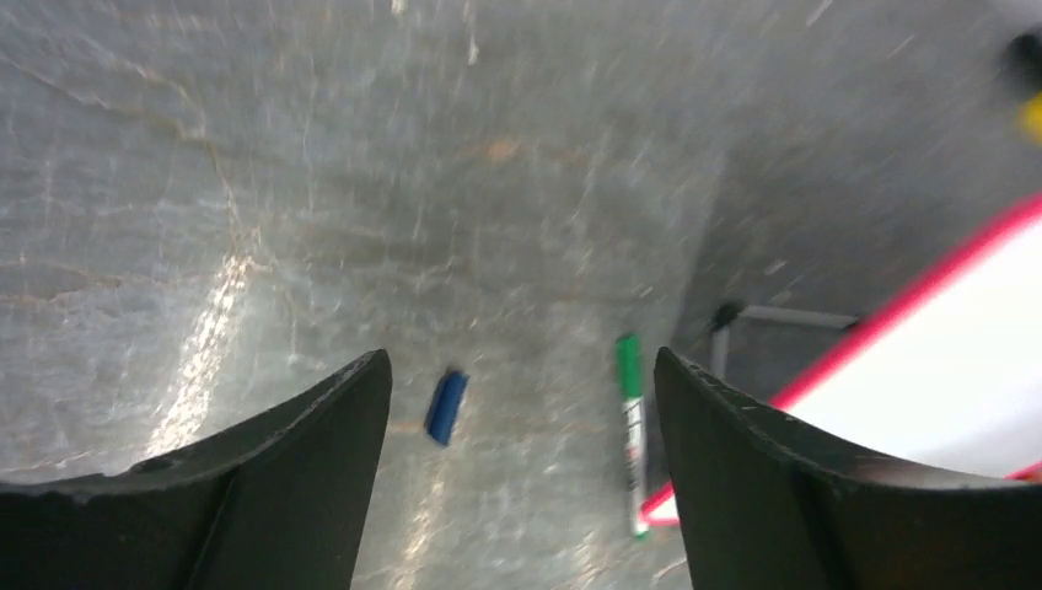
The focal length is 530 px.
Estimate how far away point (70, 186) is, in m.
0.239
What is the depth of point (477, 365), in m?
0.317
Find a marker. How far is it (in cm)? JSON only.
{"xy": [627, 344], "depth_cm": 34.8}
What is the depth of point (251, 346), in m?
0.271
